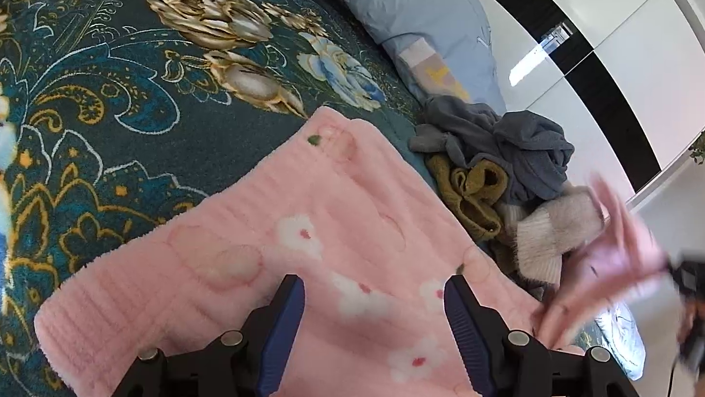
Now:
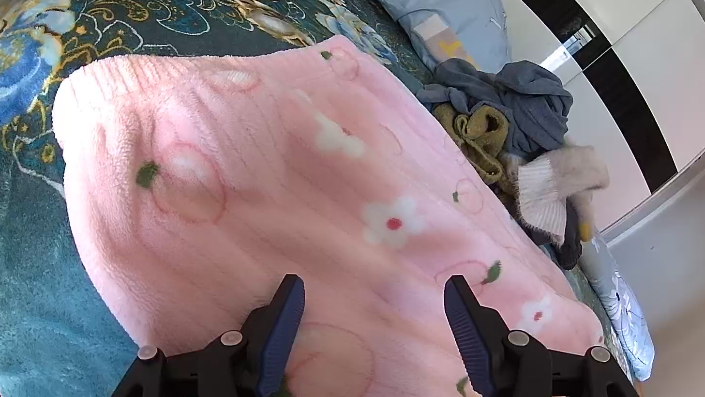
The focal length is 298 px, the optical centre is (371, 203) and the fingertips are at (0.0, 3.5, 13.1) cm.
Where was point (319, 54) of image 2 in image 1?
[308, 142]
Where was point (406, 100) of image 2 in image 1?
[405, 177]
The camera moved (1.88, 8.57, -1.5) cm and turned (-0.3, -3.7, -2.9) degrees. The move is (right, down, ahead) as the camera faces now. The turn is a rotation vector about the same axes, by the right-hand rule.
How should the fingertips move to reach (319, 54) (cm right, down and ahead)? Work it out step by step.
Match in image 1: (308, 142)
Lens distortion: too large to triangulate
Estimated depth ≈ 24.6 cm
Right of the camera ≈ -4.8 cm
Down from the camera ≈ -13.7 cm
Offset = (right, down, depth) − fingertips = (-4.8, -13.7, 24.6) − (0.0, 3.5, 13.1) = (-4.8, -17.2, 11.5) cm
If I closed now, would that point be between the fingertips? no
